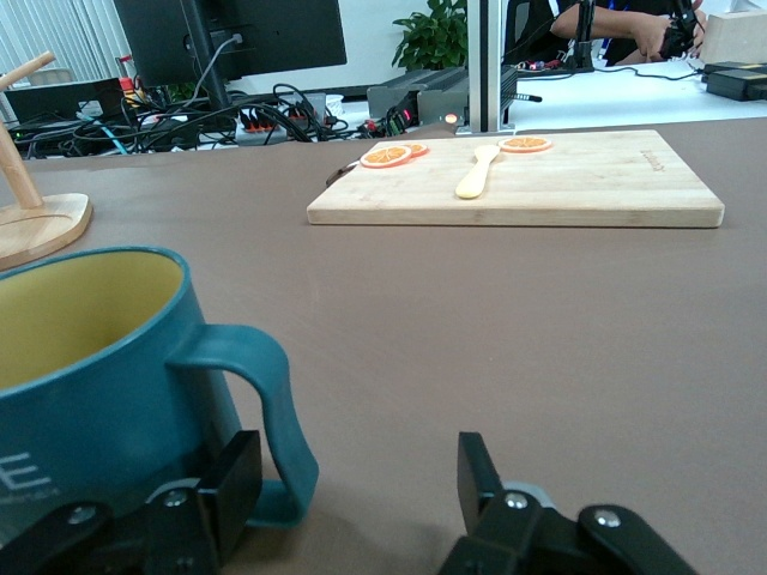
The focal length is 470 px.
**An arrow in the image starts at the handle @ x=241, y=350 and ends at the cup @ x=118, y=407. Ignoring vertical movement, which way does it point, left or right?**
left

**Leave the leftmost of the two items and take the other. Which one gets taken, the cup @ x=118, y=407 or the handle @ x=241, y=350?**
the handle

